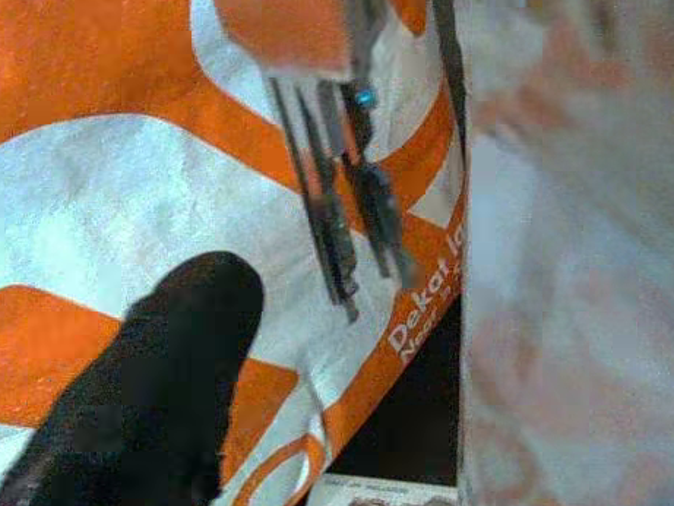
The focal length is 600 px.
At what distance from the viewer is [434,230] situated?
31.2 centimetres

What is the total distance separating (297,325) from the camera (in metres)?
0.251

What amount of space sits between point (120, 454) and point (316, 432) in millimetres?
229

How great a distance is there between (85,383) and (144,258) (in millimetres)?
133

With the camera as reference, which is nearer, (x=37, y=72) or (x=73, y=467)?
(x=73, y=467)

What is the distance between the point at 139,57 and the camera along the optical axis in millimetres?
178

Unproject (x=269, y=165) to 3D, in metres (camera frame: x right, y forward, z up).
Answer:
(-0.024, 0.217, 0.032)

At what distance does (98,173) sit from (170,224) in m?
0.029

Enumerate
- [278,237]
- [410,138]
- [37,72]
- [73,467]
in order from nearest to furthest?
[73,467] < [37,72] < [278,237] < [410,138]

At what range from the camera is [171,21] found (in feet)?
0.590

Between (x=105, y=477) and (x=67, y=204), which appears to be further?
(x=67, y=204)

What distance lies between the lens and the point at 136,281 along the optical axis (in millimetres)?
201

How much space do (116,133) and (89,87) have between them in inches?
0.61

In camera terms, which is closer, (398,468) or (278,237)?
(278,237)

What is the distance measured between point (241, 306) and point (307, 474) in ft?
0.721

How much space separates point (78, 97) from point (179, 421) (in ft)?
0.433

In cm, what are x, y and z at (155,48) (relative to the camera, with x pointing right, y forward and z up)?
(-5.5, 18.0, 6.1)

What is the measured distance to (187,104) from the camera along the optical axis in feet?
0.630

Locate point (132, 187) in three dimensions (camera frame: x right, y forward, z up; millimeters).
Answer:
(-65, 191, 21)

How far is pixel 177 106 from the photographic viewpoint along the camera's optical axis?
0.624 feet

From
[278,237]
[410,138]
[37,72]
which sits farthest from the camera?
[410,138]

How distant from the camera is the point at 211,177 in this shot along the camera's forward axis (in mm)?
205

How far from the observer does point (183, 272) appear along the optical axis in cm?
9.6
